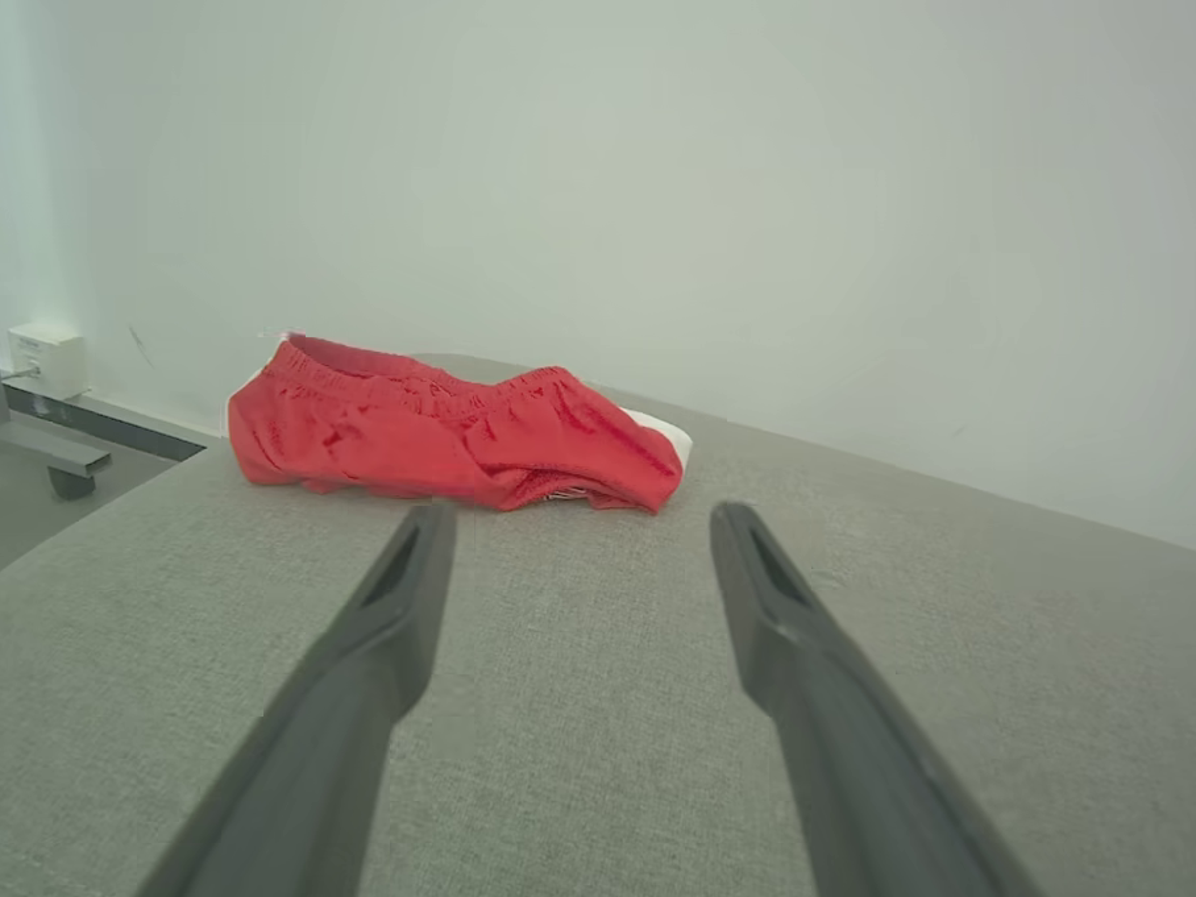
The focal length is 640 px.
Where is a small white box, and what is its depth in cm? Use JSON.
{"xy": [46, 347], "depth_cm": 86.2}
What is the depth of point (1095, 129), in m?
0.550
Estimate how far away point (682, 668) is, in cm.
27.4
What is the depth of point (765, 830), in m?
0.225
